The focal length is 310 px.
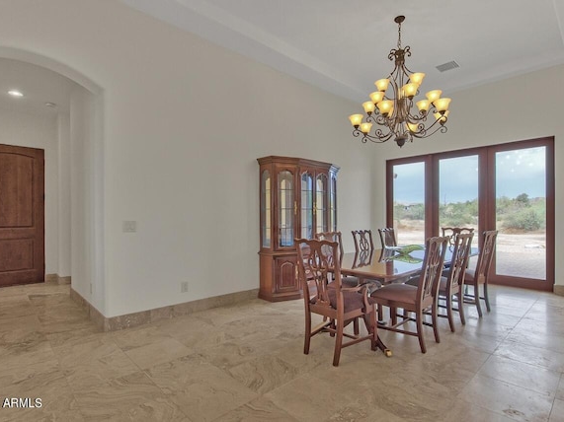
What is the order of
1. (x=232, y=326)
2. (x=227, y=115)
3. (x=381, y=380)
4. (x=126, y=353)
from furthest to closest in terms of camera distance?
(x=227, y=115) > (x=232, y=326) > (x=126, y=353) > (x=381, y=380)

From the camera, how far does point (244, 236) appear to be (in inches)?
176

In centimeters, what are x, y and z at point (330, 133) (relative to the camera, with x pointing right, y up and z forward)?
(91, 145, 585)

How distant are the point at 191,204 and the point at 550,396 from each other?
370 cm

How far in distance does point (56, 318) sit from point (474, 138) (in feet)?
22.2

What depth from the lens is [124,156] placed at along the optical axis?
11.2 ft

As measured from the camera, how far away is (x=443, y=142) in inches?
229

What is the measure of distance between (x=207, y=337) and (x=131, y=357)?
689 mm

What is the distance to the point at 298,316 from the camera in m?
3.74

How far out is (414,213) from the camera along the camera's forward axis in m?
6.33

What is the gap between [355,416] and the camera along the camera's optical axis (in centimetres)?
188

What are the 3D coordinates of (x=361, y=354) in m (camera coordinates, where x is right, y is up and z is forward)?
(0.69, -1.25, 2.71)

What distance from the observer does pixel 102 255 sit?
3362 millimetres

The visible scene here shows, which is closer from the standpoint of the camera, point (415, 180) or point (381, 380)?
point (381, 380)

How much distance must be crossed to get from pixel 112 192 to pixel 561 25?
5604 millimetres

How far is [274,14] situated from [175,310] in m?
3.76

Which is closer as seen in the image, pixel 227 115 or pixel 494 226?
pixel 227 115

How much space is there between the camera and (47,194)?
19.1 ft

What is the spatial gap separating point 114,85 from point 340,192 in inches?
161

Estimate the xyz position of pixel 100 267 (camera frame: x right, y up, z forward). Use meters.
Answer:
(-1.95, -0.61, 3.41)

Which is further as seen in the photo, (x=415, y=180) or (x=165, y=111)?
(x=415, y=180)

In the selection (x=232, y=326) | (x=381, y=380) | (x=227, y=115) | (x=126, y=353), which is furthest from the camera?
(x=227, y=115)

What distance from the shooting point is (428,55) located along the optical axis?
15.2 ft
